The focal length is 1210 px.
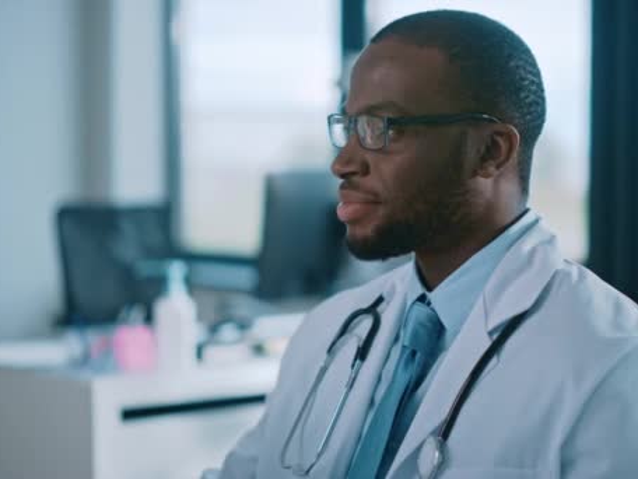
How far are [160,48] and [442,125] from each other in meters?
4.22

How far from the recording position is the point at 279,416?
171cm

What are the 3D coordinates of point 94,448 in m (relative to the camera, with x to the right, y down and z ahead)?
(-0.44, 0.41, 2.38)

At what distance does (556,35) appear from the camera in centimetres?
382

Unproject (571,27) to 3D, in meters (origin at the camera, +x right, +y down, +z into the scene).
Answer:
(0.79, -0.66, 3.78)

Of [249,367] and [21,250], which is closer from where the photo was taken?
[249,367]

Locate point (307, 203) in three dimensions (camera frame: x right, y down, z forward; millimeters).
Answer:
(-29, -88, 3006)

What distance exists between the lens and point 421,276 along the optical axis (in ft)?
5.24

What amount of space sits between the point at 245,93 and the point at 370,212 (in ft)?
12.5

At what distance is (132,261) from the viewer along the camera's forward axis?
4251mm

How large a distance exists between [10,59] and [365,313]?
393 cm

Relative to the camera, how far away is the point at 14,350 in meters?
2.92

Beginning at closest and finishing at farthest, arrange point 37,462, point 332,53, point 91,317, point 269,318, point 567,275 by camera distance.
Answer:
point 567,275 < point 37,462 < point 269,318 < point 91,317 < point 332,53

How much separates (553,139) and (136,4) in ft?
7.70

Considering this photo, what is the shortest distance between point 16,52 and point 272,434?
3.95m

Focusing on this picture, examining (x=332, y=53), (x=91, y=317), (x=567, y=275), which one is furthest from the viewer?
(x=332, y=53)

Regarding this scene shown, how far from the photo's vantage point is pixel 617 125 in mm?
3626

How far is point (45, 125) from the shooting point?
5394 mm

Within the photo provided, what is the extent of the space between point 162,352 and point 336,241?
0.65 metres

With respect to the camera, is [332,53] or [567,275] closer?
[567,275]

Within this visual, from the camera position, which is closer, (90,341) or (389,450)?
(389,450)

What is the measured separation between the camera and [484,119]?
4.78ft

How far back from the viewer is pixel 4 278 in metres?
5.28
